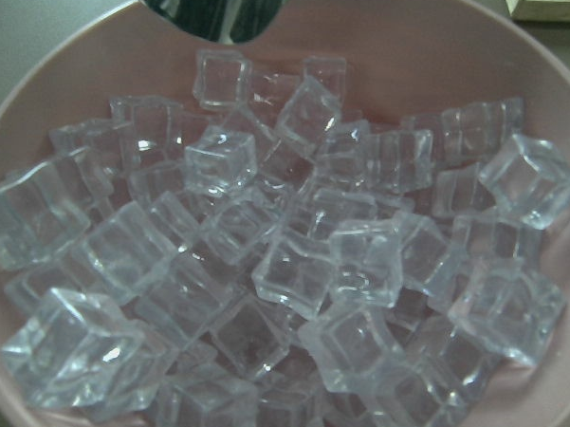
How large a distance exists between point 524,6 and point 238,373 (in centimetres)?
30.6

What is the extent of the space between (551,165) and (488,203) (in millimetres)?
27

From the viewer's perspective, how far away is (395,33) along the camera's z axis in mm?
195

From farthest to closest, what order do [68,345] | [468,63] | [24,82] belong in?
[468,63] > [24,82] > [68,345]

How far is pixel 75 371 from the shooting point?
11.4 cm

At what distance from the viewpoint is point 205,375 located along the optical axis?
150mm

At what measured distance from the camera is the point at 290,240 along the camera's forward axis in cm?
16.5

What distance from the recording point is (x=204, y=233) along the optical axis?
0.174 metres

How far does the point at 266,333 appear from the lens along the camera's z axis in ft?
0.553

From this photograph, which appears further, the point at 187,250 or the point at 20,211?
the point at 187,250

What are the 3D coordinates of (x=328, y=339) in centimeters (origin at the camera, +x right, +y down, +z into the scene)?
(1.5, 4.3, 14.9)

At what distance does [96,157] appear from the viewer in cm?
16.7

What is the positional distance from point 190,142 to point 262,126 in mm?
34

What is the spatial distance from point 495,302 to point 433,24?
11.7 centimetres

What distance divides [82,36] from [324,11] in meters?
0.104

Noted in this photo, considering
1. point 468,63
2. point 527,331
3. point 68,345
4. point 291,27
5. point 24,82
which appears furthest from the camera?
point 291,27

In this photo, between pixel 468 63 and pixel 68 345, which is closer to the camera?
pixel 68 345

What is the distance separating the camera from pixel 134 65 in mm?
192

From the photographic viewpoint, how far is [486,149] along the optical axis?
0.177 m

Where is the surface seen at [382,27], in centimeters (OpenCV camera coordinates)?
(4.3, -8.2, 19.6)

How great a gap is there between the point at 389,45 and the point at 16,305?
0.177m

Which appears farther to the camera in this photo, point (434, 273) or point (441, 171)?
point (441, 171)

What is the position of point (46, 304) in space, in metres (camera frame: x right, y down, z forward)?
(-0.062, 0.024, 0.115)
